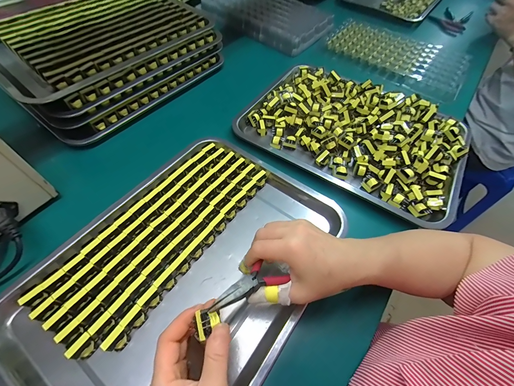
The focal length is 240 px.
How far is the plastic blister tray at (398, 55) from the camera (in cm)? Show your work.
Edge pixels: (330, 34), (463, 83)
Physical size ≈ 37.6 cm
Size in pixels = √((463 - 330)² + (83 - 34)²) = 142 px
Distance from the camera = focal length × physical size / size in pixels = 240 × 37.6 / 142 = 63.5 cm
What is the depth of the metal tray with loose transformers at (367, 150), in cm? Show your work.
Edge pixels: (239, 112), (455, 219)
Physical size ≈ 45.0 cm
Size in pixels = √((455 - 239)² + (219 - 112)²) = 241 px
Distance from the camera = focal length × physical size / size in pixels = 240 × 45.0 / 241 = 44.8 cm
